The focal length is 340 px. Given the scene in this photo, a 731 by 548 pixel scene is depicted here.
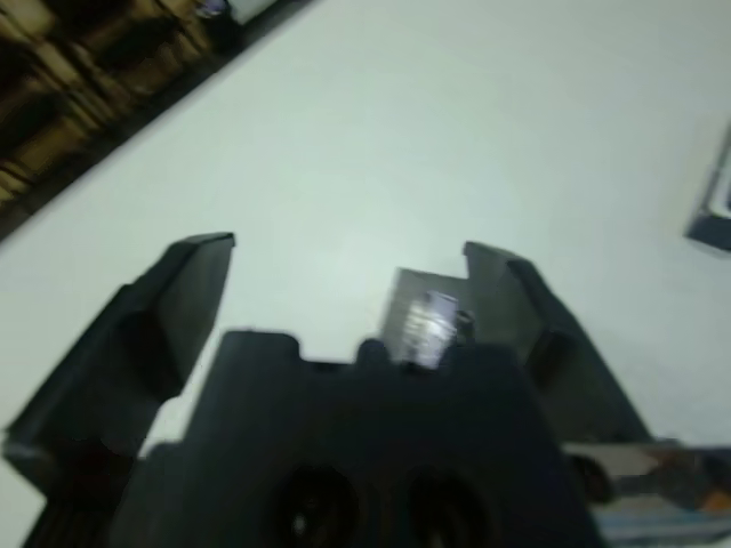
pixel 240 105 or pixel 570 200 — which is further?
pixel 240 105

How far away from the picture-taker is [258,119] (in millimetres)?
400

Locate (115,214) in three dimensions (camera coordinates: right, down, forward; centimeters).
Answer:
(-26.0, -7.0, 38.1)

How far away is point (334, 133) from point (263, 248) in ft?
0.480

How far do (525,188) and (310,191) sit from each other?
17.9 cm

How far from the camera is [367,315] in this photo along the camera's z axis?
0.233 meters

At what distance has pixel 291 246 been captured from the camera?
0.938 ft

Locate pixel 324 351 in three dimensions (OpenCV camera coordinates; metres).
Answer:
(-0.014, 0.051, 0.228)

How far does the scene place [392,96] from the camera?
1.151 feet

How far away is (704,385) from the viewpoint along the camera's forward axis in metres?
0.162

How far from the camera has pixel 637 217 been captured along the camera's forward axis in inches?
8.47

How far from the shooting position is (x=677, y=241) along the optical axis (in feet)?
0.658

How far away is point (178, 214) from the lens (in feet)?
1.148

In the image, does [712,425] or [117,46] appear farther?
[117,46]

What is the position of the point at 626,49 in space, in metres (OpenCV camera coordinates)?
(0.254, -0.205, 0.296)

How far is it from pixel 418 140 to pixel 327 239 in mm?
126

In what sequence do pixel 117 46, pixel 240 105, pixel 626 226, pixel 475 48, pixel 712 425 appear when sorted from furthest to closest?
pixel 117 46 > pixel 240 105 > pixel 475 48 > pixel 626 226 > pixel 712 425

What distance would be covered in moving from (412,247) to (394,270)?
0.076 ft

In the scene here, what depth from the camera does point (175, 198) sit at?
1.203 ft

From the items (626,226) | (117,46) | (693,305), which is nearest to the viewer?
(693,305)

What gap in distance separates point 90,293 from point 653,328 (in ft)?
1.431

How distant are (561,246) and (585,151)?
0.090 m

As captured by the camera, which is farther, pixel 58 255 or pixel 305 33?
pixel 305 33
